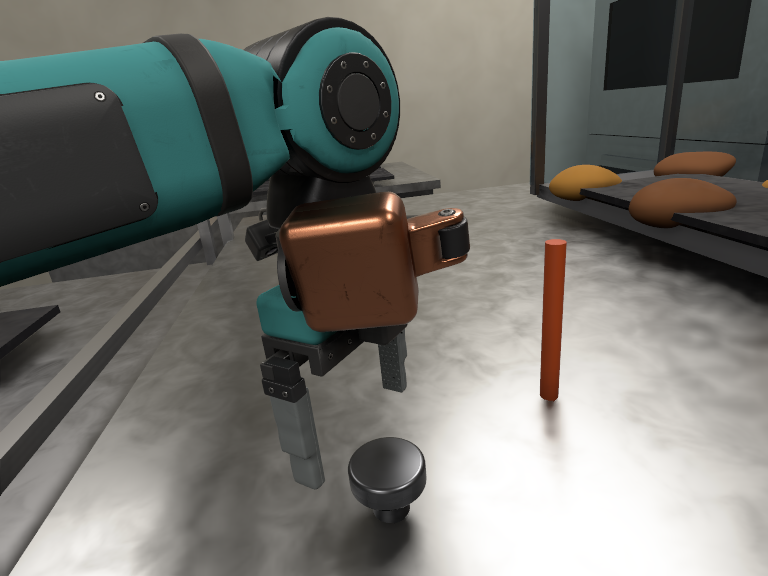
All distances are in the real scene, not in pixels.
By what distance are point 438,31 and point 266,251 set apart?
321.7 cm

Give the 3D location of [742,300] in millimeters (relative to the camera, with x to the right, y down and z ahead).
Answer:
(540, 19, 686)

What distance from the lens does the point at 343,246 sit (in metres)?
0.223

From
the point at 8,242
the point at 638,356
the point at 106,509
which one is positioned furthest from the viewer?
the point at 638,356

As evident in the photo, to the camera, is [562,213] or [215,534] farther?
[562,213]

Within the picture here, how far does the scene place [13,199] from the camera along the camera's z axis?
164mm

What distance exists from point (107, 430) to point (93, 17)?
318.0cm

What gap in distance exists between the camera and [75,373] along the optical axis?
627 mm

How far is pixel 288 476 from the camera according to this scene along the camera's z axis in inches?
17.17

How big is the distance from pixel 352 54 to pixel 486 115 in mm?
3348

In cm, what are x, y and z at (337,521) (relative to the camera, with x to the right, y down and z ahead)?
(-3.9, 19.6, 38.3)

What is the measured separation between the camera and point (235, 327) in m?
0.768

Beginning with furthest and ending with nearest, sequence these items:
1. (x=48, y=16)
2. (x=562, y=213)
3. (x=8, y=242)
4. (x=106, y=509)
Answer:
(x=48, y=16), (x=562, y=213), (x=106, y=509), (x=8, y=242)

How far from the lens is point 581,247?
0.988 meters

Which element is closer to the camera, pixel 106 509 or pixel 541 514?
pixel 541 514

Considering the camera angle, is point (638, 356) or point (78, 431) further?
point (78, 431)

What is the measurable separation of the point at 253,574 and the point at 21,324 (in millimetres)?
869

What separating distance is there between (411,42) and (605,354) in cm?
301.6

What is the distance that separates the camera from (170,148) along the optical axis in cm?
19.5

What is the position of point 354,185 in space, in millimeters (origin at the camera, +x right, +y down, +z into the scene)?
(-17, -60, 268)

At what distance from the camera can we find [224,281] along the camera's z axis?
1.001 meters

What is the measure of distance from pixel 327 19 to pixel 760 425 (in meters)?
0.519

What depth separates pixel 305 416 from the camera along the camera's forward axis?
11.08 inches
